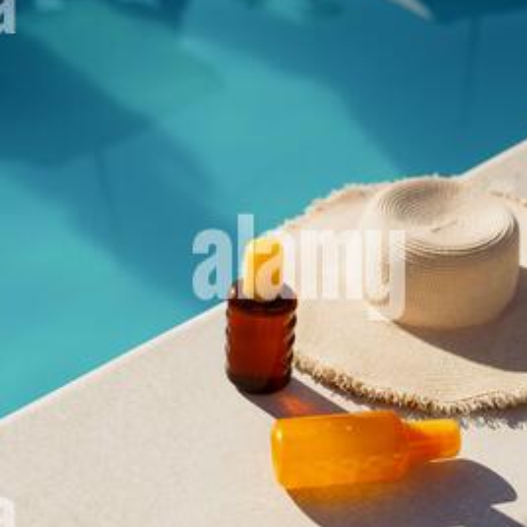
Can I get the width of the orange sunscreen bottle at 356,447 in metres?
0.07 meters.
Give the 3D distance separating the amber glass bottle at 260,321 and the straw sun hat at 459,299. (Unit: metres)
0.24 meters.
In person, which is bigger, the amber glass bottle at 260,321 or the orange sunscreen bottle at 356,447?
The orange sunscreen bottle.
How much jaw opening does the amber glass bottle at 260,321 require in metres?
0.07 meters.
